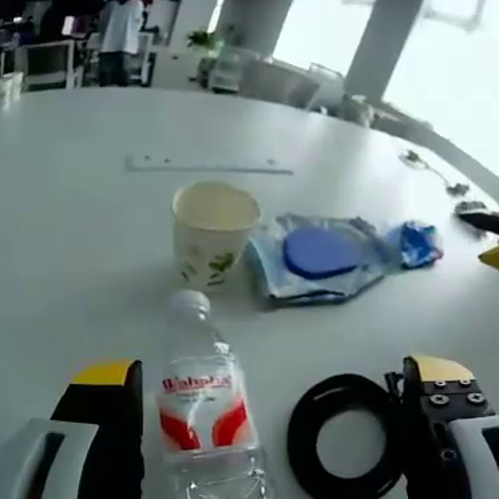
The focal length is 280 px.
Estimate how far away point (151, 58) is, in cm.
227.4
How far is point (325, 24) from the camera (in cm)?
283.8
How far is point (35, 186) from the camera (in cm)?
28.0
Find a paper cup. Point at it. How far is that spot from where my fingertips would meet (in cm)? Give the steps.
Where the fingertips would meet: pixel (259, 351), depth ≈ 12.4 cm
Paper cup: pixel (212, 233), depth ≈ 19.6 cm
Forward = object depth - fingertip depth = 19.6 - 12.4 = 7.2 cm
Right of the fingertips ≈ -3.4 cm
Down from the fingertips ≈ -5.6 cm
Straight-line distance = √(forward² + right² + down²) = √(7.2² + (-3.4)² + (-5.6)²) = 9.7 cm
